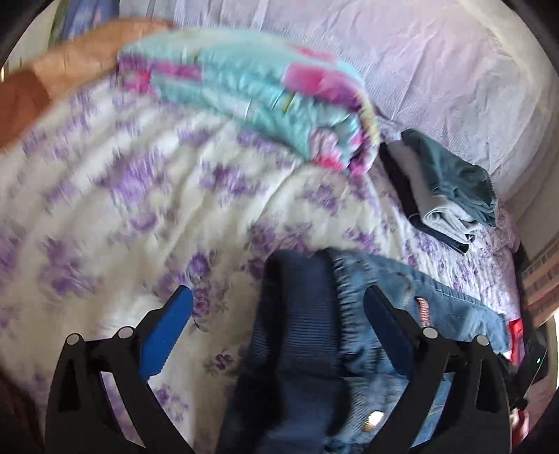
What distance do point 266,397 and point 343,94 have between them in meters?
0.283

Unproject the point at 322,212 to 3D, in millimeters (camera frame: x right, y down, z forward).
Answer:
(41, -15, 196)

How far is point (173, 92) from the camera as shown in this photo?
8.57 inches

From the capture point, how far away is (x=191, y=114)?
0.697 feet

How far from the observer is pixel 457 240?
30.8 centimetres

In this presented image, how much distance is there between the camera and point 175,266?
0.121m

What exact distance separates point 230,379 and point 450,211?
370 millimetres

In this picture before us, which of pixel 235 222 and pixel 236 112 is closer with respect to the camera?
pixel 235 222

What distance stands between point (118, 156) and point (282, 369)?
0.653 feet

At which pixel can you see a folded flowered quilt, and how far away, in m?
(252, 91), 0.222 m

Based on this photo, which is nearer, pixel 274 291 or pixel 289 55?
pixel 274 291

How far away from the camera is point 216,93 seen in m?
0.223

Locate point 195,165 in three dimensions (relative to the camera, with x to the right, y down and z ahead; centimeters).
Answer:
(-7.1, -5.5, 17.2)

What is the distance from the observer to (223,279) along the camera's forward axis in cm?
12.9

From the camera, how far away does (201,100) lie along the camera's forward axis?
0.741 feet

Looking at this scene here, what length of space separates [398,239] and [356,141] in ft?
0.434

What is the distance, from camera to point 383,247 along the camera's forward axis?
0.659 ft

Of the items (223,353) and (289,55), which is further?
(289,55)

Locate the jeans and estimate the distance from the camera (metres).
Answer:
(308, 331), 0.096 metres
